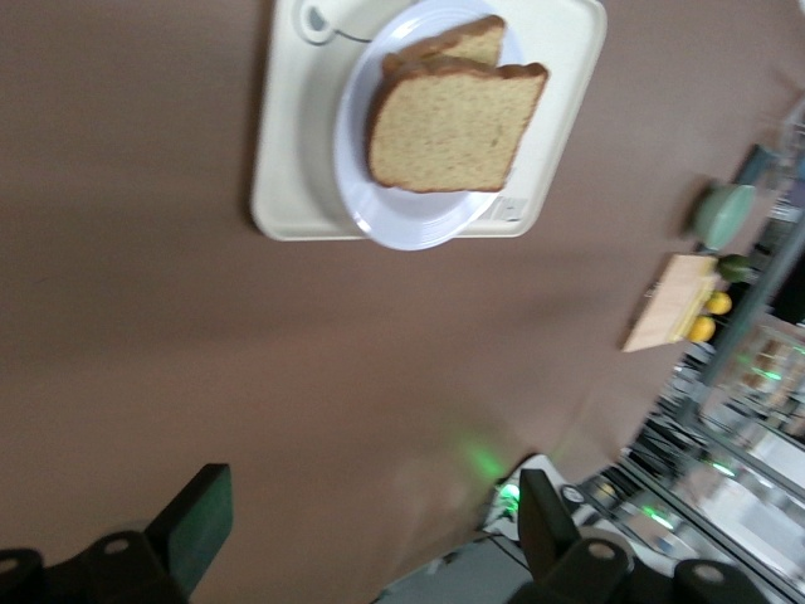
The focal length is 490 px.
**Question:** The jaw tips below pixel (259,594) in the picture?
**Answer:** no

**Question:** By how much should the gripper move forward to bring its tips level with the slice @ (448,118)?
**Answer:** about 9.4 inches

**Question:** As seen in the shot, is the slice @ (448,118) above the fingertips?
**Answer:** yes

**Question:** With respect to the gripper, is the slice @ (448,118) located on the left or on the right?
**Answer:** right

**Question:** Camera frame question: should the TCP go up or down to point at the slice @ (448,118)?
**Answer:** up

